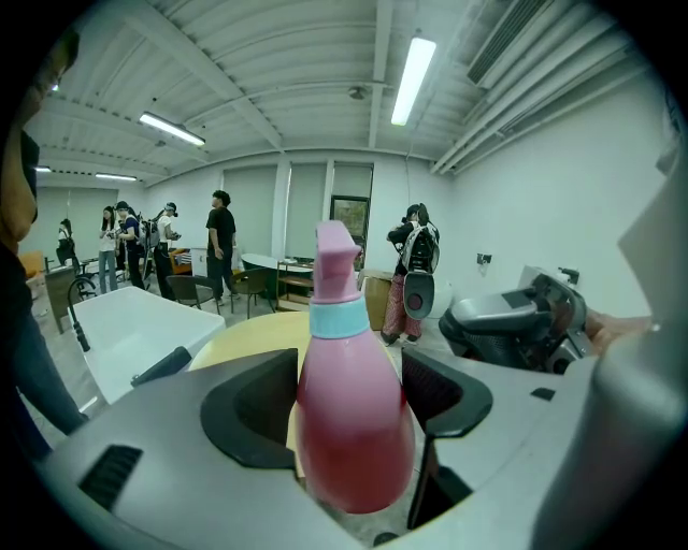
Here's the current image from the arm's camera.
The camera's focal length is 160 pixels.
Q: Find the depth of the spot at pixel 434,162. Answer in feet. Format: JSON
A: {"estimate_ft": 7.5}
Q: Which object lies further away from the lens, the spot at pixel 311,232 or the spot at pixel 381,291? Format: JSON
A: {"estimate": "spot at pixel 311,232"}
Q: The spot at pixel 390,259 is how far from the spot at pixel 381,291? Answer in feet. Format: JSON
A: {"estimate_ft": 3.9}
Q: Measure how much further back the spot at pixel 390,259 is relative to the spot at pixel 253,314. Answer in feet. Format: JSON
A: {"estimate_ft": 3.1}
